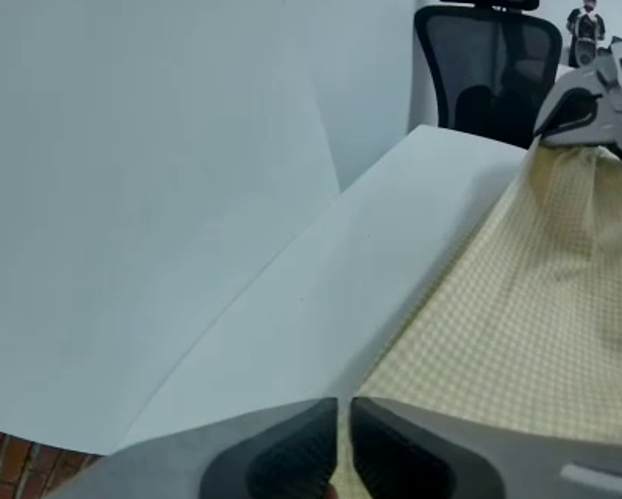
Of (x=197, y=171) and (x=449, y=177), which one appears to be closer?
(x=197, y=171)

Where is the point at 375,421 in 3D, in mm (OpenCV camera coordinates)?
(24, 66, 74)

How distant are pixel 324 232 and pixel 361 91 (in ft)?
1.60

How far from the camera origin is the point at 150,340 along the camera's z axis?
178 millimetres

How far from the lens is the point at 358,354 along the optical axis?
0.16m

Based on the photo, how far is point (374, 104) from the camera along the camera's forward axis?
0.60m

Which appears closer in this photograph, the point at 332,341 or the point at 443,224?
the point at 332,341

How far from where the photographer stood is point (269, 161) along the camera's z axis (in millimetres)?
212

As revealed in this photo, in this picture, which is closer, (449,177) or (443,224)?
(443,224)

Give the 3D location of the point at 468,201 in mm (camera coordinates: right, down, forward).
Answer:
(173, -60, 230)

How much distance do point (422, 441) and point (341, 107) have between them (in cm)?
60.5

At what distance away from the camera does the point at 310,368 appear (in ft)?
0.54

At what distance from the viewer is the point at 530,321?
0.12 meters

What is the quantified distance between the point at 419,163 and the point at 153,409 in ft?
1.39

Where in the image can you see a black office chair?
(488, 49)

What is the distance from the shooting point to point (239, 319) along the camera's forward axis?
21.7cm

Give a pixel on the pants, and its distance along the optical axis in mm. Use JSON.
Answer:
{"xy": [564, 299], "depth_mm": 121}

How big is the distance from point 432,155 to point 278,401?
14.03 inches

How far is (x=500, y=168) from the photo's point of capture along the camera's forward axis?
0.832ft
